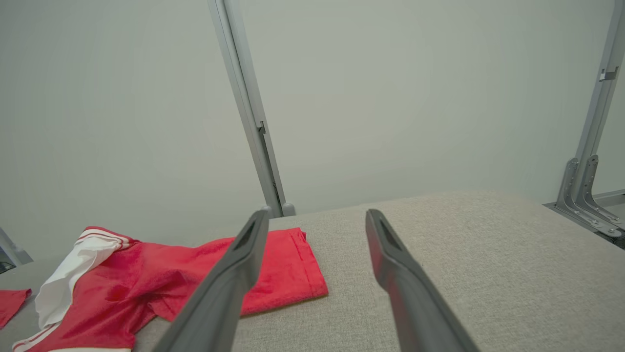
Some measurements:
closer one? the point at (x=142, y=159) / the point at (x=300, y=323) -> point at (x=300, y=323)
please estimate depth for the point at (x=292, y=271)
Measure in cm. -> 26.7
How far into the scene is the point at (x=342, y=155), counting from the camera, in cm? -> 71.3
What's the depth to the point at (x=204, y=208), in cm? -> 77.5
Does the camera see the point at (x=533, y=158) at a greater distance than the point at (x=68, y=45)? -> yes
